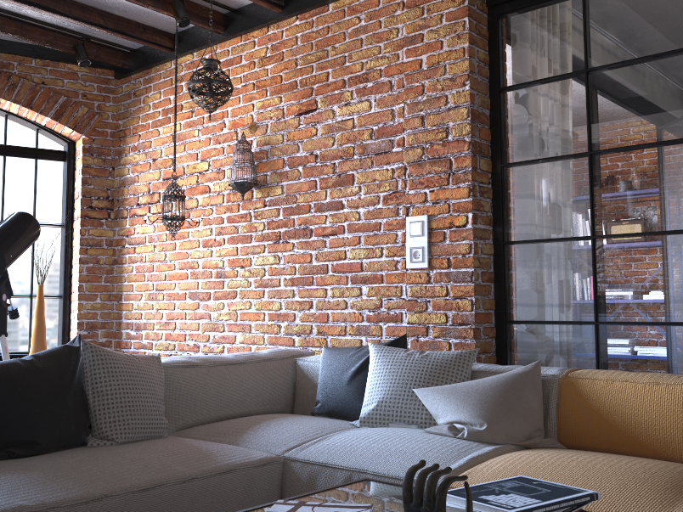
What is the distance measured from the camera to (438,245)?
3636mm

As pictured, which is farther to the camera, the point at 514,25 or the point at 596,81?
the point at 514,25

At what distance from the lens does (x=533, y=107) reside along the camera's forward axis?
3576 mm

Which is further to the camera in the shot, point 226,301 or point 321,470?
point 226,301

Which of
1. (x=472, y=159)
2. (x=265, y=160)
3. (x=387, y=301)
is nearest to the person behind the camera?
(x=472, y=159)

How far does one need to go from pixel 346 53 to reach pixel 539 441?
2.34m

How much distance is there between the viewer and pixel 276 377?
360cm

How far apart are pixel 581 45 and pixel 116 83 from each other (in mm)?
3446

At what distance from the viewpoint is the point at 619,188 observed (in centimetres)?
330

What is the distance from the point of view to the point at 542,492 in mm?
1545

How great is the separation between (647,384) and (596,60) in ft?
4.93

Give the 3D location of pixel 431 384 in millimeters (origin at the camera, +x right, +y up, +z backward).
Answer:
(352, -506, -3008)

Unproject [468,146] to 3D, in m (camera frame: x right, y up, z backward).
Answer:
(0.59, 0.52, -3.56)

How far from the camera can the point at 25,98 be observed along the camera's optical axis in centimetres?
510

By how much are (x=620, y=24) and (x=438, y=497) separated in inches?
110

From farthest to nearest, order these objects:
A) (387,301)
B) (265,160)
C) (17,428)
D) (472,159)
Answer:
(265,160)
(387,301)
(472,159)
(17,428)

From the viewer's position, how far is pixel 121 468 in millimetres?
2301

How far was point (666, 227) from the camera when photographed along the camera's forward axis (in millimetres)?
3174

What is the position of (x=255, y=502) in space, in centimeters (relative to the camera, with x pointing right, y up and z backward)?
(-29, -82, -251)

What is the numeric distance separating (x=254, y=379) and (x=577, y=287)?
4.97ft

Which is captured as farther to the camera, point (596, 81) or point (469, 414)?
point (596, 81)

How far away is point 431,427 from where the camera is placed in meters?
2.77

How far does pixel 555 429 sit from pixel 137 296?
10.6ft
